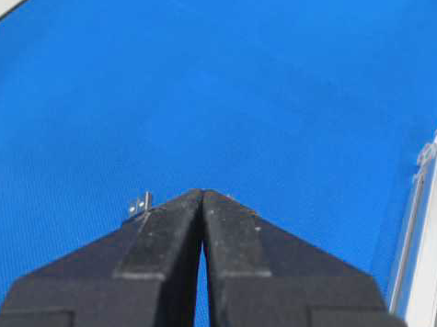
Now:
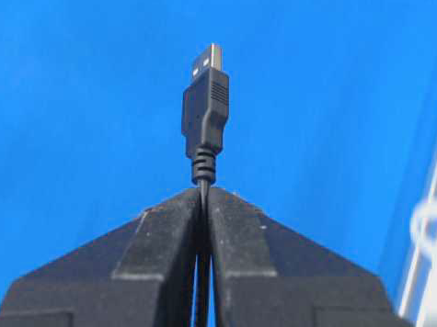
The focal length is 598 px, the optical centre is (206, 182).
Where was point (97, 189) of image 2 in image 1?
hidden
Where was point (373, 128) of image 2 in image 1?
hidden
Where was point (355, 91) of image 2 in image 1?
[313, 228]
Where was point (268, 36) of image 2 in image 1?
[234, 171]
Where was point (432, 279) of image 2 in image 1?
out of view
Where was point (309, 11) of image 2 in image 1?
[273, 154]
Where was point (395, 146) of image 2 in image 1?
hidden
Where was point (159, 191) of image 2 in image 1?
hidden
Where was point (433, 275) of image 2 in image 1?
out of view
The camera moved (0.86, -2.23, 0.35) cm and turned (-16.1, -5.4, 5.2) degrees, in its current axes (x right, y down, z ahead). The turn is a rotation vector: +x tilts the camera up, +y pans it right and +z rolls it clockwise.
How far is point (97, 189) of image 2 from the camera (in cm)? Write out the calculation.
Same point in image 1: hidden, so can't triangulate
Depth by eye ≈ 24.6 cm
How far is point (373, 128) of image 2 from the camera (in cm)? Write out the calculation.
Same point in image 1: hidden, so can't triangulate
Depth by eye ≈ 26.9 cm
